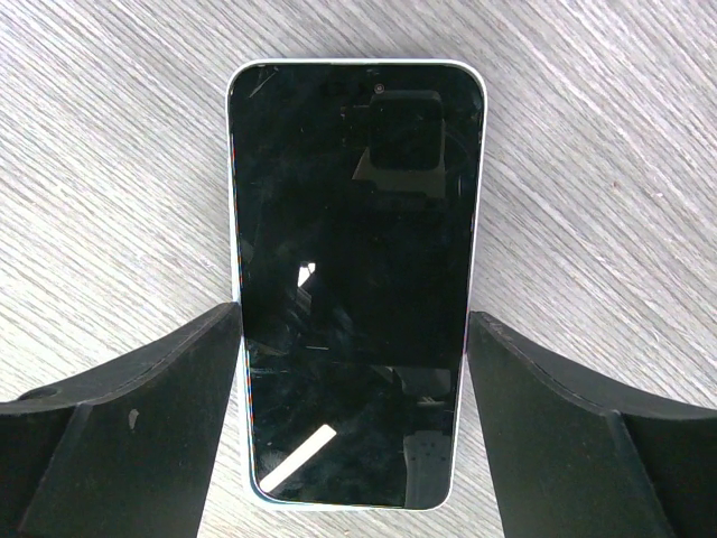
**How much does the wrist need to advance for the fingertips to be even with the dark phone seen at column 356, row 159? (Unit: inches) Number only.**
1.2

